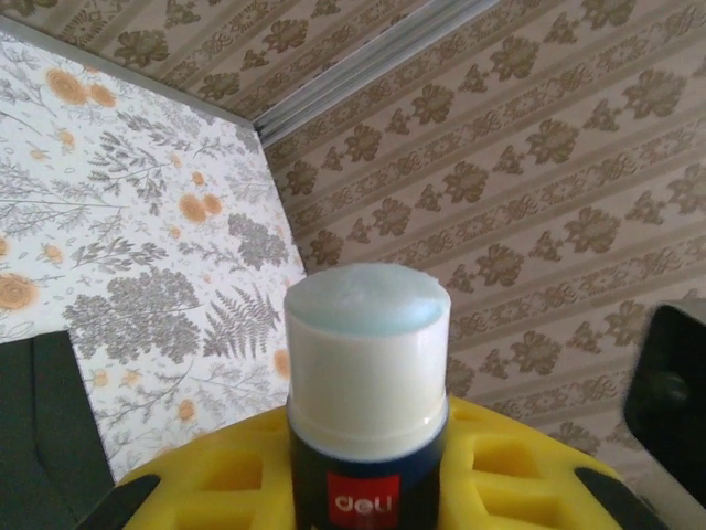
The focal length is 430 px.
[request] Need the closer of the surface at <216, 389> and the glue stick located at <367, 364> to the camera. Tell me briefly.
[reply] The glue stick located at <367, 364>.
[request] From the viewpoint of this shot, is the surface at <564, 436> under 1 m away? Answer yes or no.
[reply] yes
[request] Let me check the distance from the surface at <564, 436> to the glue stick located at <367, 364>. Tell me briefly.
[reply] That's roughly 0.70 m.
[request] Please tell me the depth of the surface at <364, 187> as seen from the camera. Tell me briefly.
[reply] About 0.75 m.
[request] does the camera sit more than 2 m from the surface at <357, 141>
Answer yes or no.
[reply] no
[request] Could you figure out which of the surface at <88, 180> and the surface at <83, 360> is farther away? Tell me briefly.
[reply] It's the surface at <88, 180>.
